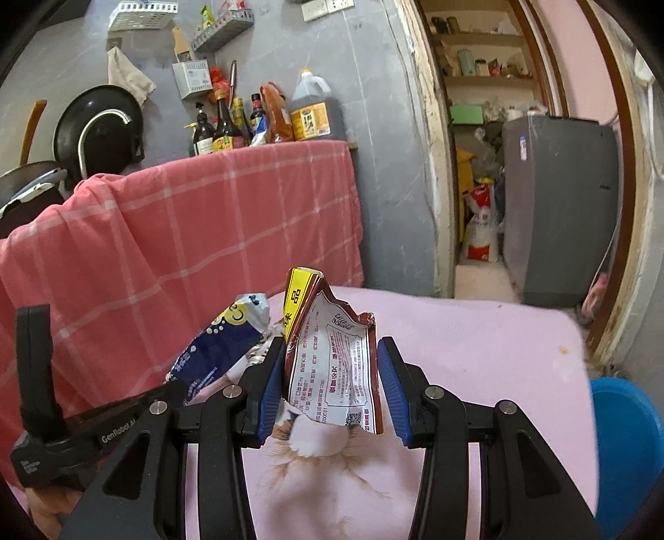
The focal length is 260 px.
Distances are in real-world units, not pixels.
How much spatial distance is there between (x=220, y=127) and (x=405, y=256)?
683 millimetres

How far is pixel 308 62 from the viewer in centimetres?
57.3

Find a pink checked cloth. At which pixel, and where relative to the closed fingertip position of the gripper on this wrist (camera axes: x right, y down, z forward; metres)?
(186, 232), offset (-0.182, -0.093, 0.155)

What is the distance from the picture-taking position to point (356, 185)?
713mm

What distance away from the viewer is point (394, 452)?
143mm

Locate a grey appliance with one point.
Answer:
(560, 204)

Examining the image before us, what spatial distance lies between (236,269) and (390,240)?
1.651 feet

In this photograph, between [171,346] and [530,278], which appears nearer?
[171,346]

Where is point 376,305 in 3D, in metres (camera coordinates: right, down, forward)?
(0.062, 0.037, 0.338)

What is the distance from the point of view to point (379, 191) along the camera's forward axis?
2.267 ft

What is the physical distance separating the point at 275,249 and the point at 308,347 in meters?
0.346

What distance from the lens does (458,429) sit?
57mm

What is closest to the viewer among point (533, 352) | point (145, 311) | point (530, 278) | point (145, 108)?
point (533, 352)

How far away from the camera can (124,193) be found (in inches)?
7.64

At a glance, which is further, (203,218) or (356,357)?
(203,218)

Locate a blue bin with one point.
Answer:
[626, 445]

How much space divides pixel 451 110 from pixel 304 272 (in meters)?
1.764

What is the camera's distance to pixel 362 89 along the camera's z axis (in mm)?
560

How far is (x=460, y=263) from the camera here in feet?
4.742

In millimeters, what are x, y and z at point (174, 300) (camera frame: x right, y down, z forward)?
(-204, 31, 291)
